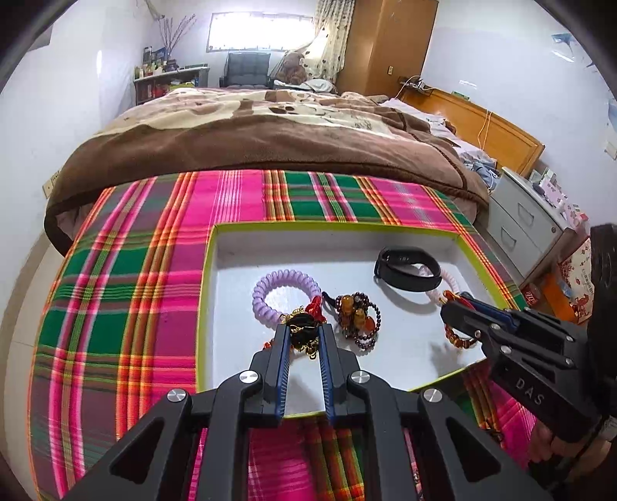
Which is nearer to us in this shot, the black-and-gold trinket at x=303, y=332 or point x=287, y=137? Answer in JSON.
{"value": "black-and-gold trinket at x=303, y=332"}
How far away from the viewer does point x=427, y=306 sit? Give it in centimeters. Answer in JSON.
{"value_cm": 20.5}
Need depth of point x=366, y=69 from the camera. Give it in centimeters. Answer in JSON.
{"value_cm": 152.9}
Determine whether point x=251, y=383 or point x=394, y=380 is closer to the camera. Answer in JSON.
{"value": "point x=251, y=383"}
what is distance of point x=501, y=224 to the camera
Give it in centimeters. Answer in JSON.
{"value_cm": 77.2}
From this vantage point, how far off is point x=374, y=153? Give it in centimeters. Answer in JSON.
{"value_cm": 66.8}
